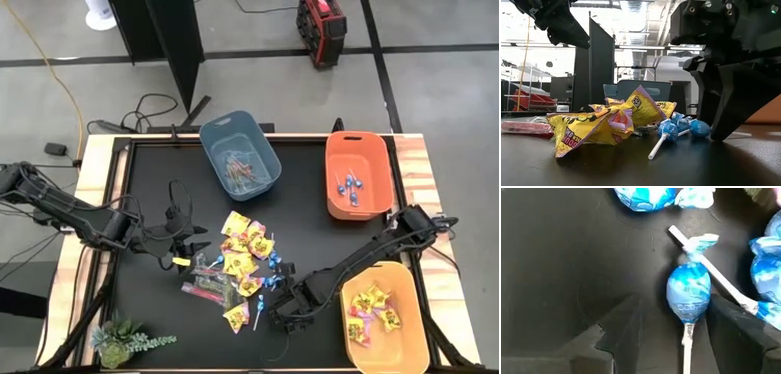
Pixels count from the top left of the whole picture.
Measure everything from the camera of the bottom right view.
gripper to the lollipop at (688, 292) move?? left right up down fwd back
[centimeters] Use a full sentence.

Getting the fingertips onto the lollipop at (688, 292) requires moving 0.5 centimeters right, 1.2 centimeters up and 1.2 centimeters back.

